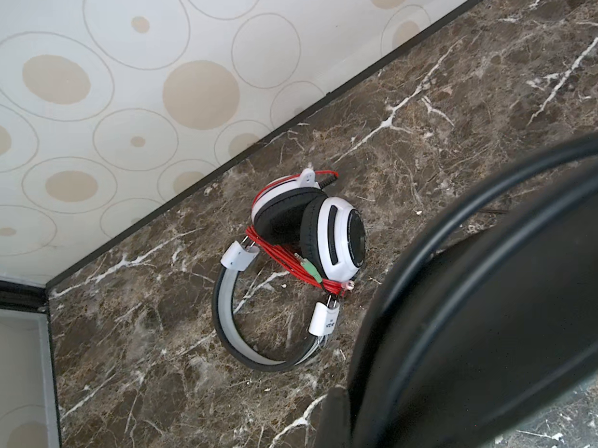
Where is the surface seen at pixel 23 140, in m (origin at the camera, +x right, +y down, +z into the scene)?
(-0.326, -0.096, 0.463)

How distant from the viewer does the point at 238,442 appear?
0.410m

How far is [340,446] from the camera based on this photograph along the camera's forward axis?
6.9cm

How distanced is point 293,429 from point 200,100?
17.02 inches

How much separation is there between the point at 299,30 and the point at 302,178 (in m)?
0.234

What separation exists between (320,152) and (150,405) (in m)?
0.401

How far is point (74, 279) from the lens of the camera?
0.607m

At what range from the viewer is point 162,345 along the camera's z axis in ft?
1.635

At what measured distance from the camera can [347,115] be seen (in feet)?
1.688

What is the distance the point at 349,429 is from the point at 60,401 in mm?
601

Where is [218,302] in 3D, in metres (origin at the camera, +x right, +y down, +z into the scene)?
(-0.098, 0.094, 0.443)

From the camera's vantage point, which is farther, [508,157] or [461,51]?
[461,51]

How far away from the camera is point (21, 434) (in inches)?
21.31

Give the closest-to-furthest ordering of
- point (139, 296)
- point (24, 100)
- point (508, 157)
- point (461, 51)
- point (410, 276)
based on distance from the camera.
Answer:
1. point (410, 276)
2. point (508, 157)
3. point (24, 100)
4. point (461, 51)
5. point (139, 296)

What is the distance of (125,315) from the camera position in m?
0.542

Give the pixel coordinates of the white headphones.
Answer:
[300, 243]

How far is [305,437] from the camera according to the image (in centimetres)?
38.1

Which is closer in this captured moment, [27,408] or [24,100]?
[24,100]
